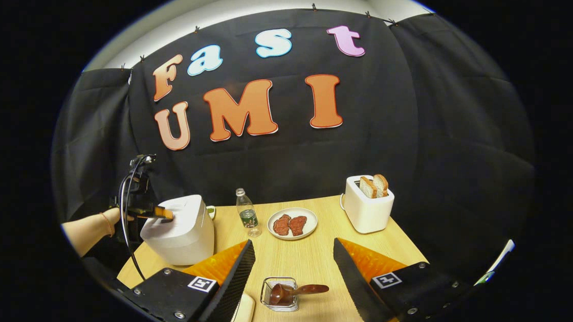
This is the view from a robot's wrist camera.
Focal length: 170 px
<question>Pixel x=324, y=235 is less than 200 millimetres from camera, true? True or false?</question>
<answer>False.</answer>
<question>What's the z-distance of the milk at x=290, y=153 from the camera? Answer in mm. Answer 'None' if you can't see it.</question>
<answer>None</answer>
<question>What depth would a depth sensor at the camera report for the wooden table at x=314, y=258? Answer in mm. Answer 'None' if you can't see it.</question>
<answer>395</answer>
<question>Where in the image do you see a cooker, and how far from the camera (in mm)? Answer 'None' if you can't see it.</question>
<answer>x=181, y=232, 331 millimetres</answer>
